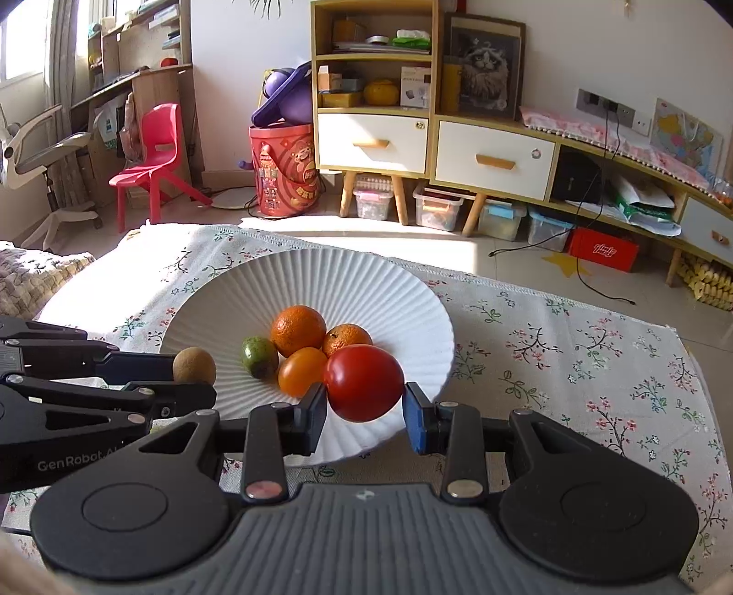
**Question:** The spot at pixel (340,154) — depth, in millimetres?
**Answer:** It's 1046 mm away.

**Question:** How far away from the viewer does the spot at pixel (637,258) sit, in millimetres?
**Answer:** 1014 mm, roughly.

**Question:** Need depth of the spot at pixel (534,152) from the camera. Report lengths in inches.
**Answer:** Somewhere near 33.3 in.

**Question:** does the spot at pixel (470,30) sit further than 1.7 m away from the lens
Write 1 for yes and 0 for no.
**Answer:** 0

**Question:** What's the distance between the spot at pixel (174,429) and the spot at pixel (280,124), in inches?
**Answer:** roughly 51.3 in

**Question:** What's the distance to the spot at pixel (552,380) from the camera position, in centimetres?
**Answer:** 25.0 cm or so.

